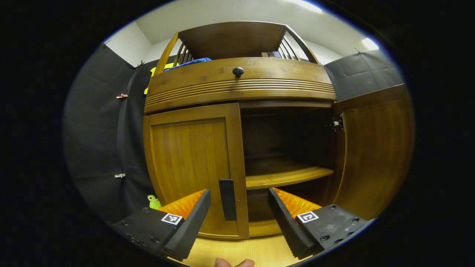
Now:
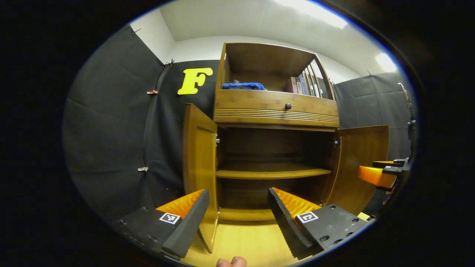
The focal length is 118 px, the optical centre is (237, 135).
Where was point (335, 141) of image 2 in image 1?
[335, 122]
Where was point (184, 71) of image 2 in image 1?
[151, 70]
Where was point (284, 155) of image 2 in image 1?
[265, 151]
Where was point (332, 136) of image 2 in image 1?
[330, 115]
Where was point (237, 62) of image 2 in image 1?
[198, 50]
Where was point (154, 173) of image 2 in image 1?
[132, 179]
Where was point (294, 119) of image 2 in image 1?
[254, 89]
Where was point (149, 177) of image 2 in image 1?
[128, 184]
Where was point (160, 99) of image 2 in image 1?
[129, 102]
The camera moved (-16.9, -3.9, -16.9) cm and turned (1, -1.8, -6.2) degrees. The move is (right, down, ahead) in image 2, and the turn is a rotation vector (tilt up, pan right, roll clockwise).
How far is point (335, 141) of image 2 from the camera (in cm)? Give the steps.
In image 1: (335, 122)
Lens distortion: too large to triangulate
Estimated depth ≈ 40.6 cm
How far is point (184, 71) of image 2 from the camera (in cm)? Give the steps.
In image 1: (151, 70)
Lens distortion: too large to triangulate
Estimated depth ≈ 91.7 cm
